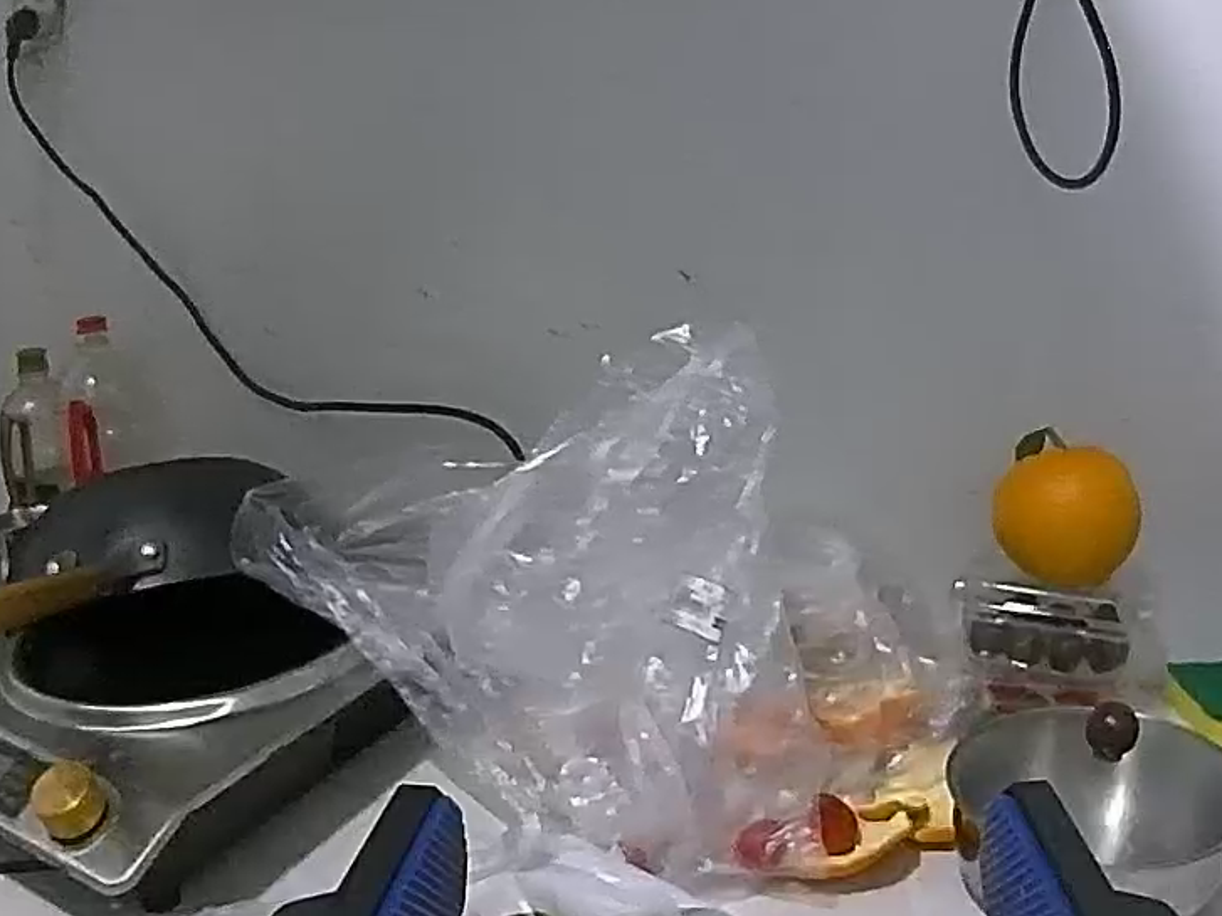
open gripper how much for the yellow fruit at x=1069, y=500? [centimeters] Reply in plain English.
Close to 9.4 centimetres.

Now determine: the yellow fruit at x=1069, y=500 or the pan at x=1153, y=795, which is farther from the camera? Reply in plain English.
The yellow fruit, by depth.

